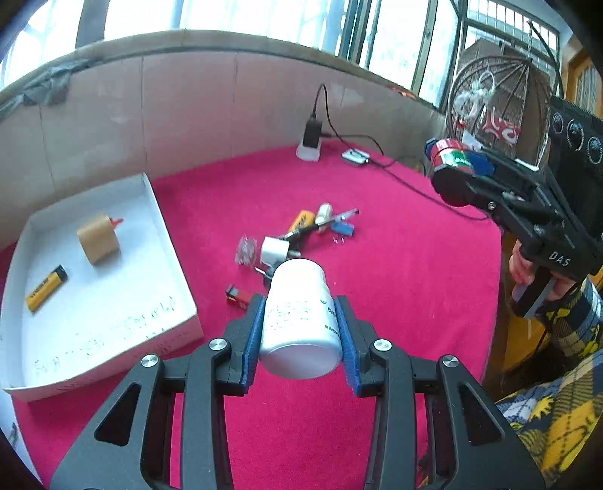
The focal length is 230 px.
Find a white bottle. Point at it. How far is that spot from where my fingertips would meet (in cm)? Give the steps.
Where the fingertips would meet: pixel (297, 306), depth ≈ 13.1 cm
White bottle: pixel (300, 346), depth ≈ 8.3 cm
Forward = object depth − fingertip depth = 8.3 − 13.1 = -4.8 cm
Right of the fingertips ≈ 0.1 cm
Down from the fingertips ≈ 0.3 cm
Distance = √(forward² + right² + down²) = √((-4.8)² + 0.1² + 0.3²) = 4.8 cm
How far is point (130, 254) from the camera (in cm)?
23.5
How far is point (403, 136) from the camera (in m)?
1.142
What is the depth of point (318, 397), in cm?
16.4
